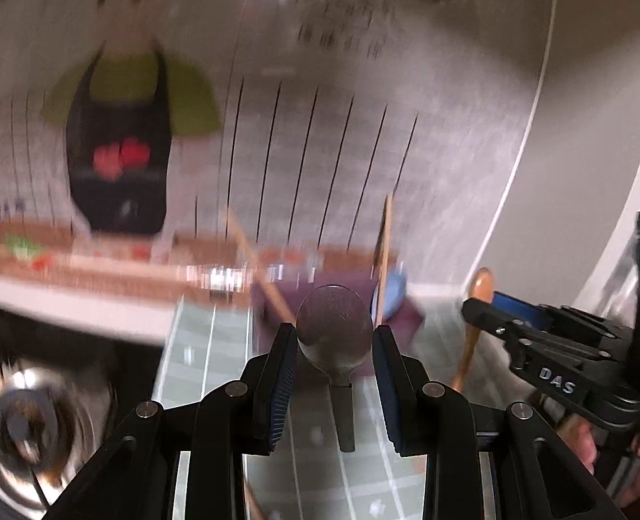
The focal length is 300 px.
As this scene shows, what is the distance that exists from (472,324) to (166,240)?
36.2cm

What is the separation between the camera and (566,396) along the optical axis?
92 mm

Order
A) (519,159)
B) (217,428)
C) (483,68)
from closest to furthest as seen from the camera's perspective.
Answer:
1. (217,428)
2. (483,68)
3. (519,159)

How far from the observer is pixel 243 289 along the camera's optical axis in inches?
15.95

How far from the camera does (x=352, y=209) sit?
1.231 feet

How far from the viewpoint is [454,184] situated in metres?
0.372

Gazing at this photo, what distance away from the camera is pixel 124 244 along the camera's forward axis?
355 millimetres

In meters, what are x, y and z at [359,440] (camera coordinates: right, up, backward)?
(0.042, -0.200, -0.288)

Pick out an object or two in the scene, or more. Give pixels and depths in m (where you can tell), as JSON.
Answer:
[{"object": "cartoon sticker", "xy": [122, 119], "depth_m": 0.267}, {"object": "green tiled counter", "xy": [215, 353], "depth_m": 0.351}, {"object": "metal spoon", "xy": [335, 331], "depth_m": 0.126}, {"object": "steel burner", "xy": [24, 426]}]

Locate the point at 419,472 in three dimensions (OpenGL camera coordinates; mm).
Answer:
(105, -234, -256)

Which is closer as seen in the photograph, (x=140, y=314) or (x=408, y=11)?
(x=408, y=11)

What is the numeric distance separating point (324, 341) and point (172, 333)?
11.76 inches

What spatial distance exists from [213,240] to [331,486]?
1.050ft

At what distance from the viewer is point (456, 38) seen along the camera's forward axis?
0.851 ft

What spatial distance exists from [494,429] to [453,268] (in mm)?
429

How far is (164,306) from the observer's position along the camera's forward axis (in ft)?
1.304

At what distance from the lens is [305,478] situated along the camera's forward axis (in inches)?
9.55

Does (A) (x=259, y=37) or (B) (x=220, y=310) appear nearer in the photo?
(A) (x=259, y=37)
